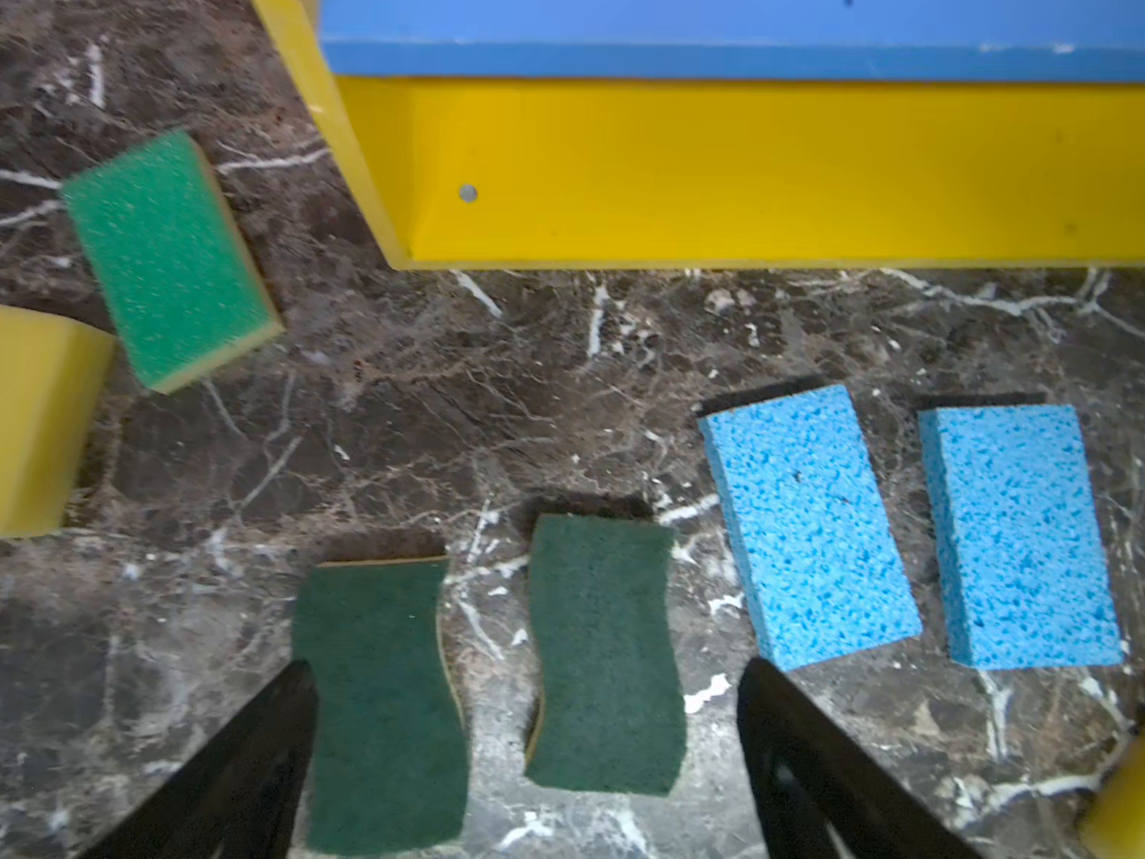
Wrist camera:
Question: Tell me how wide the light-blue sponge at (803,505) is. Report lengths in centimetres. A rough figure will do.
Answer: 8

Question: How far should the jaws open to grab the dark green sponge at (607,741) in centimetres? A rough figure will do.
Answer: 6

